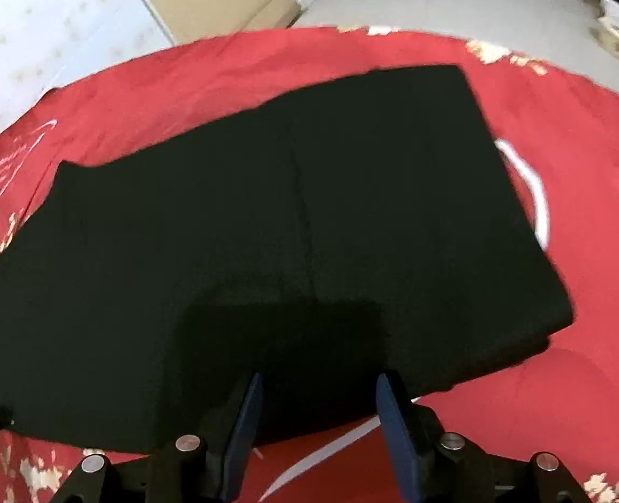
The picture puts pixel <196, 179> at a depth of 7.4 inches.
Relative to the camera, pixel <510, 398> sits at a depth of 4.6 inches.
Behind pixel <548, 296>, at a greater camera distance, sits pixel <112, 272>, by 3.2 inches.
